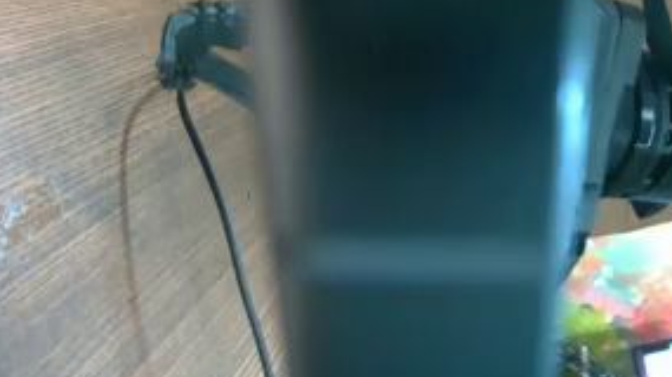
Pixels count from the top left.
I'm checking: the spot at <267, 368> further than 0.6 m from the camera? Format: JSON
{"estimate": false}
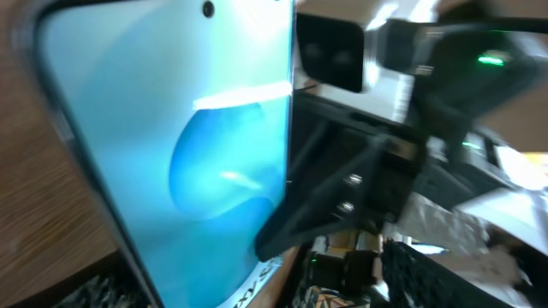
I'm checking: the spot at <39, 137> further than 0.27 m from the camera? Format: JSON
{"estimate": false}
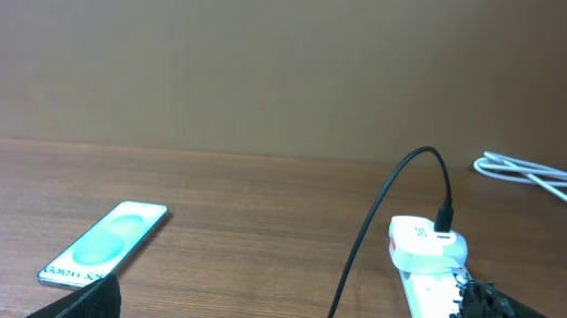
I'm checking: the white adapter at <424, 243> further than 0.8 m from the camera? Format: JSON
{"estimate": false}
